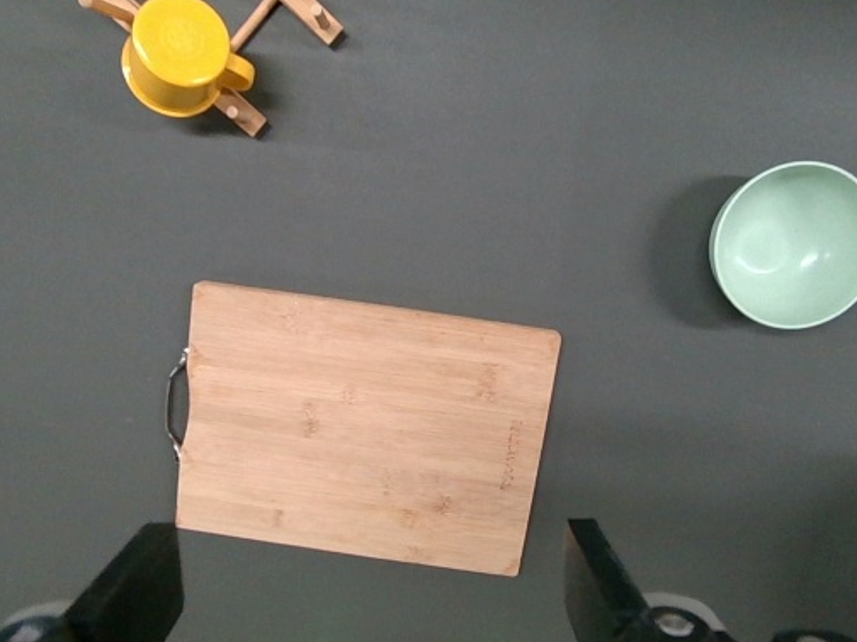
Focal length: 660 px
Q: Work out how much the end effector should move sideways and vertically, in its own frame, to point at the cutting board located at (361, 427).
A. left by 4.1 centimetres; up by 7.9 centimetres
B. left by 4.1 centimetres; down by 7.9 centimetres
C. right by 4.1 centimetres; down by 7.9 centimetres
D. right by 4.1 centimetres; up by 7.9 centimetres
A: B.
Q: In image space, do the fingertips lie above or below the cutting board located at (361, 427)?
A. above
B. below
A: B.
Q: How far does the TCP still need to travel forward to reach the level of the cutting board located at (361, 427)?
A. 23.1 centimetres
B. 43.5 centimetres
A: B.
